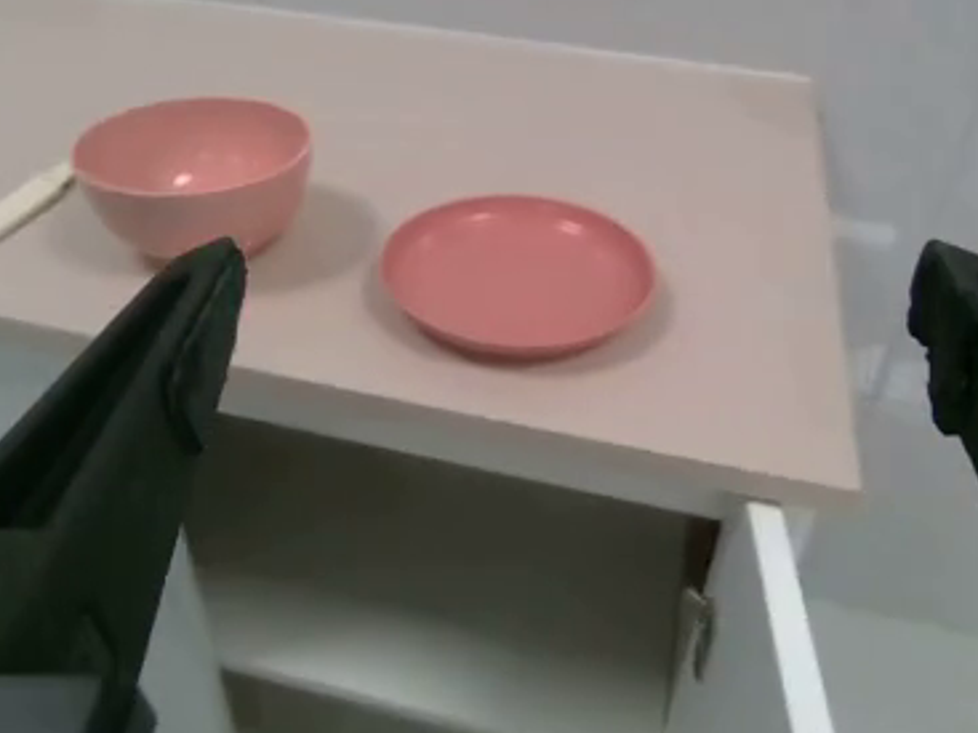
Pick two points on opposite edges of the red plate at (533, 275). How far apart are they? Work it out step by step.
Real size ≈ 16.2 cm
Edges: (385, 275), (654, 275)
Size in pixels = 654 − 385 = 269 px
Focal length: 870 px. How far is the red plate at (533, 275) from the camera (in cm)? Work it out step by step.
Depth = focal length × real size ÷ size in pixels = 870 × 16.2 ÷ 269 = 52.4 cm
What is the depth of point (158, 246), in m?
0.502
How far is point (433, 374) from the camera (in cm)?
46.9
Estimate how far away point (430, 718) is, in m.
0.673
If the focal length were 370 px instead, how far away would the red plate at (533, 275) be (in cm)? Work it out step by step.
Depth = focal length × real size ÷ size in pixels = 370 × 16.2 ÷ 269 = 22.3 cm
